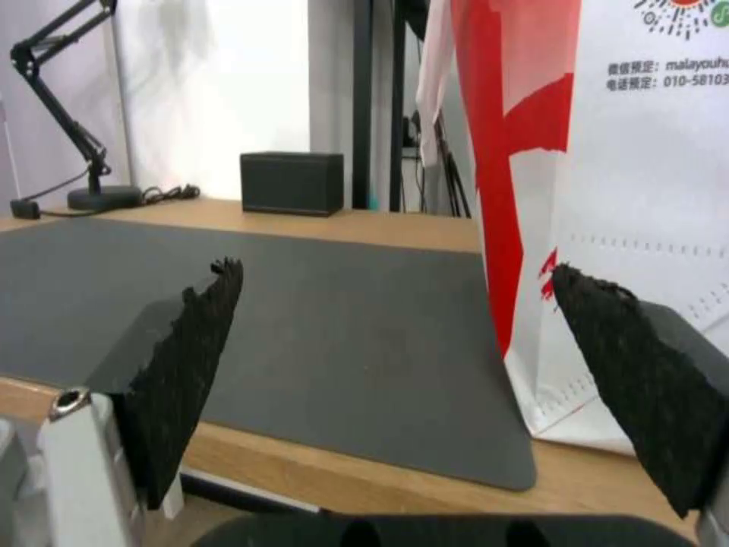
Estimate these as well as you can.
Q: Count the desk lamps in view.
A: There is one desk lamp in view.
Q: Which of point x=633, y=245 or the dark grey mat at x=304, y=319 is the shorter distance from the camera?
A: I'd say point x=633, y=245.
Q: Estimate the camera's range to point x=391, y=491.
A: Around 231mm.
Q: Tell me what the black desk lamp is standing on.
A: The black desk lamp is standing on the wooden table.
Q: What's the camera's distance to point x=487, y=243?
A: 277mm from the camera.
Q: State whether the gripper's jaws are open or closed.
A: The gripper's jaws are open.
